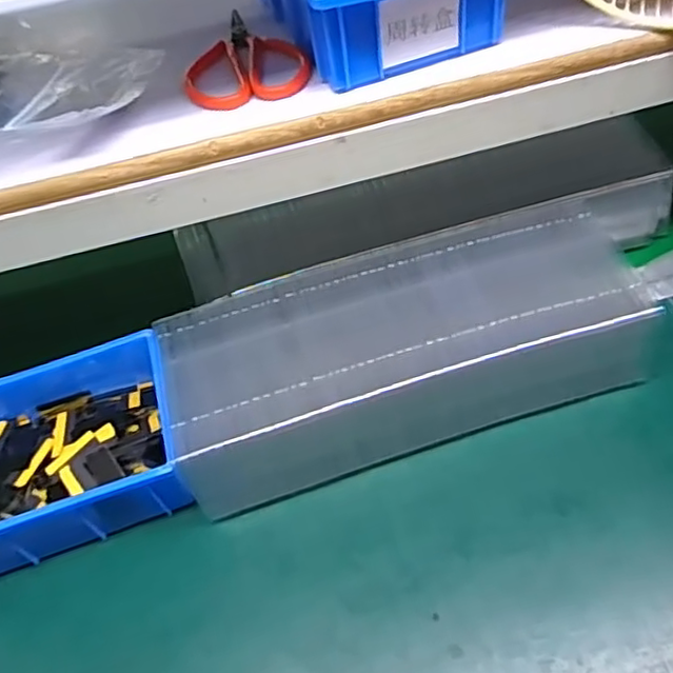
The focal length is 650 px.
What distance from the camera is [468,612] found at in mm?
414

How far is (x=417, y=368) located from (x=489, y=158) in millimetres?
234

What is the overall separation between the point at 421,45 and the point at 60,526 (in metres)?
0.394

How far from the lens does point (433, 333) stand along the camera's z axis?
1.474 ft

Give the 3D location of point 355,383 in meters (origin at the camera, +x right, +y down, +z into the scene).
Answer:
(0.014, 0.030, 0.425)

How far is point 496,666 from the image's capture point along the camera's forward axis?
392mm

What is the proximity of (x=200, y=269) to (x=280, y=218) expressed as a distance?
0.082 metres

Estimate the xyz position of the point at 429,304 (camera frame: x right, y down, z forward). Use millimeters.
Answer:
(70, -24, 467)

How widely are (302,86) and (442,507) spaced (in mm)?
302

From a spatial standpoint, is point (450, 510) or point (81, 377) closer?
point (450, 510)

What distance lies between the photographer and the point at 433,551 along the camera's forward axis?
1.453ft

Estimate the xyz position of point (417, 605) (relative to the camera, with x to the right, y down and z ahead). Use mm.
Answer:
(55, 174, 423)

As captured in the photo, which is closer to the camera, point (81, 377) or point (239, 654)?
point (239, 654)

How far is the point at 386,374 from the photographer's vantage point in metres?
0.427

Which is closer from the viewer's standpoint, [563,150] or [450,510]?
[450,510]

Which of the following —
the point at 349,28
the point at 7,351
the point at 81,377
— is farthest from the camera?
the point at 7,351

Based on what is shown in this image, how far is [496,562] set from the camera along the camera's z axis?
0.430 metres

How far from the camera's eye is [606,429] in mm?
482

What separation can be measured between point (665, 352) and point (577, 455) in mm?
121

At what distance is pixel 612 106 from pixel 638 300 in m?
0.137

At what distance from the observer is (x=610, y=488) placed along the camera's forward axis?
17.93 inches

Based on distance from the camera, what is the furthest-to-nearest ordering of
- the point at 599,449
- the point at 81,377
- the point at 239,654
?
the point at 81,377
the point at 599,449
the point at 239,654

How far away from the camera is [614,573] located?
415 millimetres
